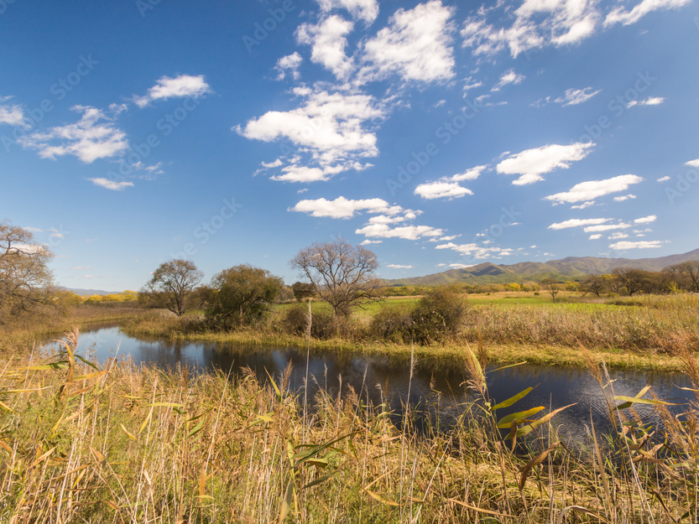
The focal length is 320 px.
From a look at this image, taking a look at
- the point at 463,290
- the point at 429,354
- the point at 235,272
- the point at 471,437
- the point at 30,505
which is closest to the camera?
the point at 30,505

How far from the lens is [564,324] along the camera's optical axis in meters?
17.5

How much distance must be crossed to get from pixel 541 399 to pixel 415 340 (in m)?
11.1

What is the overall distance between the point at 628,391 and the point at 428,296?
41.6 ft

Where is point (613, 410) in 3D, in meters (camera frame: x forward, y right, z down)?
(1.16, 1.05, 0.60)

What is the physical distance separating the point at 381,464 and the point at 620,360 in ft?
52.2

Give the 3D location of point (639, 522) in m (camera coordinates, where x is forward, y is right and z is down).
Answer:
(2.82, 2.82, 2.55)

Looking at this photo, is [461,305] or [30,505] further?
[461,305]

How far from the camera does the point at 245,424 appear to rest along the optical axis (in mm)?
2739

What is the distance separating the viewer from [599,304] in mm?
26432

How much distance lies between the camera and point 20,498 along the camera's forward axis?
171 cm

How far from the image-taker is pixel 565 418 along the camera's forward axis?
8449 mm

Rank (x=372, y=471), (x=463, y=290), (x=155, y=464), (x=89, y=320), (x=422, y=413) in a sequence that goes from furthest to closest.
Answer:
(x=89, y=320) > (x=463, y=290) > (x=422, y=413) > (x=372, y=471) > (x=155, y=464)

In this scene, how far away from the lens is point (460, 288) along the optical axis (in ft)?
71.7

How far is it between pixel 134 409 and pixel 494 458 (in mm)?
6552

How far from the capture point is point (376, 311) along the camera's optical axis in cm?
2560

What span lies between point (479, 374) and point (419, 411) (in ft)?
30.8

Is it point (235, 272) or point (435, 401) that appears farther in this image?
point (235, 272)

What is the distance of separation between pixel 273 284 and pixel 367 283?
1040 centimetres

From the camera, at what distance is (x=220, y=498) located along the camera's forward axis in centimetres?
238

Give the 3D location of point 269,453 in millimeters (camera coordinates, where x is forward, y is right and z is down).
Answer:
(2489, -598, 1486)

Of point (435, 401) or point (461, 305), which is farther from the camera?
point (461, 305)

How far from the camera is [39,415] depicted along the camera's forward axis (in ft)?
7.35
